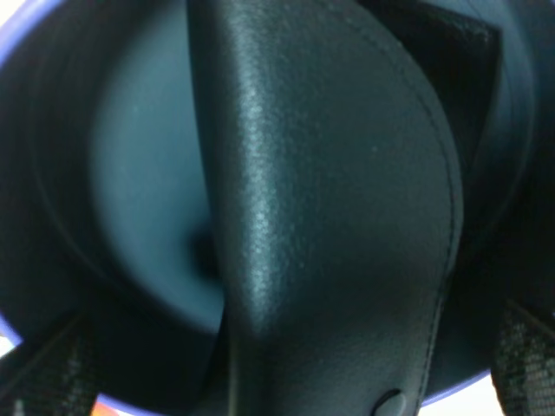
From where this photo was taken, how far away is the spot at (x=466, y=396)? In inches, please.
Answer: 8.8
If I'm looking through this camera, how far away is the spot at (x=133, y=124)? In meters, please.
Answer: 0.135
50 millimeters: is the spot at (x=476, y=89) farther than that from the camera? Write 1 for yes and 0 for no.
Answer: 1
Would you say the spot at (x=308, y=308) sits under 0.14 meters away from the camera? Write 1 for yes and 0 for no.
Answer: 1
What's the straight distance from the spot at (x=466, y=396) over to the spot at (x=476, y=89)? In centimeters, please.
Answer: 15.0
